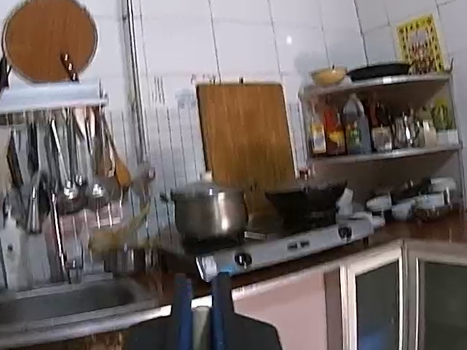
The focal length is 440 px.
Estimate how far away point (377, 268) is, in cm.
145.2
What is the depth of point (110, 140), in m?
1.62
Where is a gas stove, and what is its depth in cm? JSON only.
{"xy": [266, 248], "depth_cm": 133.4}
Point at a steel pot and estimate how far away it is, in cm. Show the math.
Position in the image: (206, 209)
Edge pixels: (174, 219), (244, 202)
Apparent size = √((244 - 174)² + (219 - 202)²) = 72 px
Actual size ≈ 23.6 cm
Depth = focal length · actual size / apparent size = 440 · 23.6 / 72 = 144.2 cm
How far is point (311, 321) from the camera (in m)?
1.39
